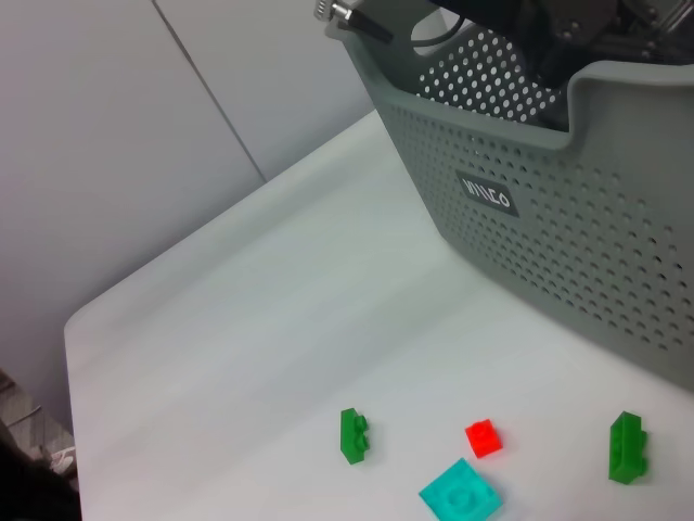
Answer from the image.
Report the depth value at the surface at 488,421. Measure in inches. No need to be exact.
roughly 15 in

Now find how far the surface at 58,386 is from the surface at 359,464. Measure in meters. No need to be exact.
roughly 0.56 m

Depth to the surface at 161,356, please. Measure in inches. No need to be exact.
roughly 25 in

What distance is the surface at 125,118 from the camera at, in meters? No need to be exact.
roughly 0.75 m

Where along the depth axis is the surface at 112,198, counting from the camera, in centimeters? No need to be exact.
roughly 78 cm

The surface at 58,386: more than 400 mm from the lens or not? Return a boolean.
true

